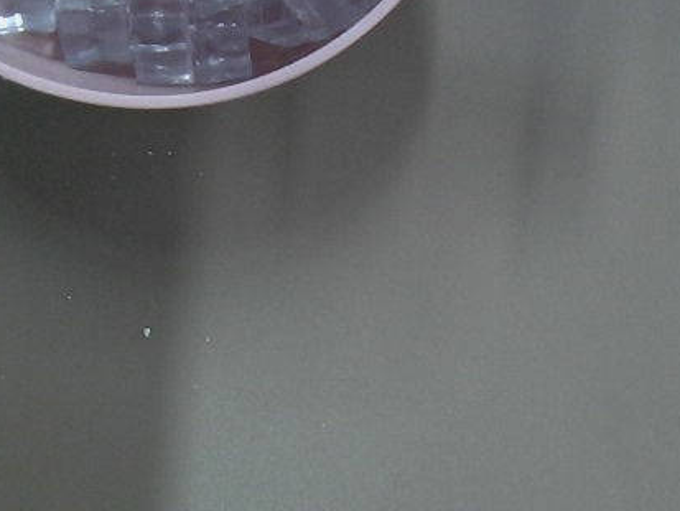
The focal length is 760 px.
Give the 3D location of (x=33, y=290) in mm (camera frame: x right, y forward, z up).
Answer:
(-126, 316, -15)

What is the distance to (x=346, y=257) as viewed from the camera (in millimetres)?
319

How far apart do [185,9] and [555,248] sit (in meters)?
0.175

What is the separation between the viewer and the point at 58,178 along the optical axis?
31.4cm

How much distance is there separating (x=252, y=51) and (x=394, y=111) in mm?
72

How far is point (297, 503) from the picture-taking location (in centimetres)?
32.2

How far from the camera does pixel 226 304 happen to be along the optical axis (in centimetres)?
31.8

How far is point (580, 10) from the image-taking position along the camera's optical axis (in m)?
0.317

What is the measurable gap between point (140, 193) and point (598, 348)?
0.203 metres

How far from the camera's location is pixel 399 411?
1.056 feet

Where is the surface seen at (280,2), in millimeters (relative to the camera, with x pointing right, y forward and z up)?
(-20, 256, 84)

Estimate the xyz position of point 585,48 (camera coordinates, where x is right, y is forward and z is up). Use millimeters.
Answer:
(102, 318, 86)

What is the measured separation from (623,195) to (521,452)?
0.386 feet

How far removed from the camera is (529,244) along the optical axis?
320 mm

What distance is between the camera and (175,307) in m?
0.318

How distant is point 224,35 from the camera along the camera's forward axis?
265mm

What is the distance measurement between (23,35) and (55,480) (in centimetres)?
17.9

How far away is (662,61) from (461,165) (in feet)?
0.309
